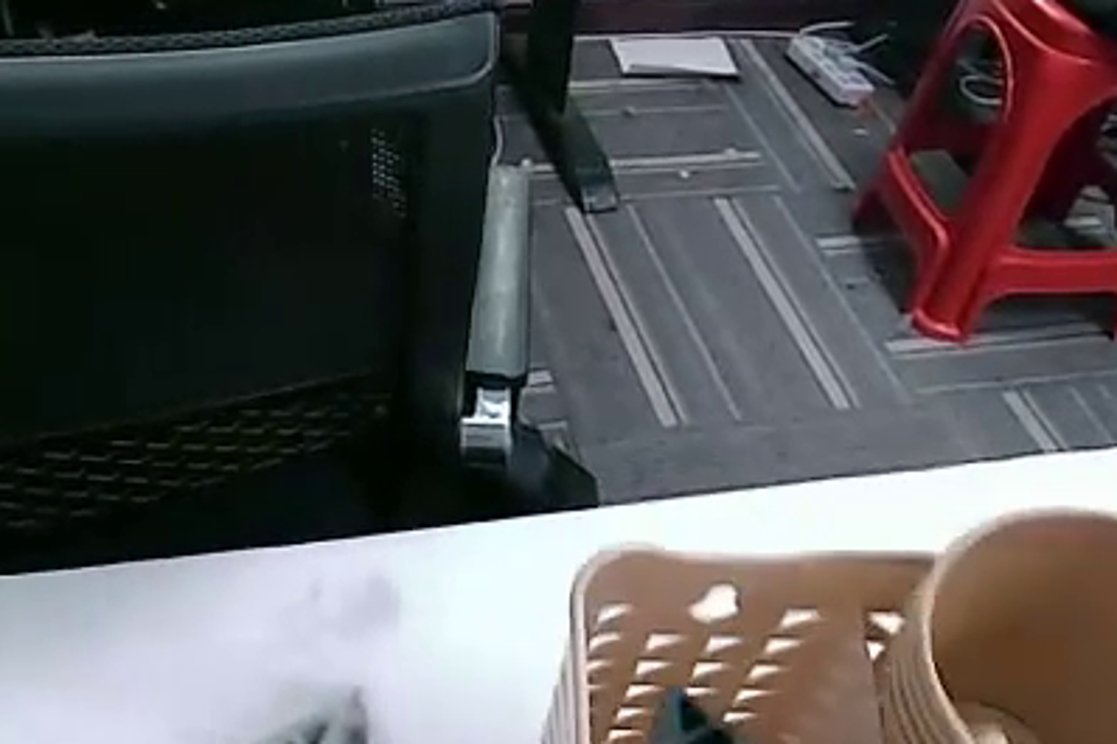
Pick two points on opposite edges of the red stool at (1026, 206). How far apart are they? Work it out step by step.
Real size ~ 36.6 cm
Edges: (960, 342), (1108, 39)
Apparent size = sqrt((1108 - 960)**2 + (342 - 39)**2) = 337 px
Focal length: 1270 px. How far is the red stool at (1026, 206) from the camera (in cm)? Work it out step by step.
Distance = focal length * real size / apparent size = 1270 * 36.6 / 337 = 137.9 cm
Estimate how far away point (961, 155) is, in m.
1.73
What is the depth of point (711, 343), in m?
1.51
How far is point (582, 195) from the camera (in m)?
1.67
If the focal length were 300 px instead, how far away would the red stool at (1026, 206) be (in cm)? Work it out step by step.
Distance = focal length * real size / apparent size = 300 * 36.6 / 337 = 32.6 cm
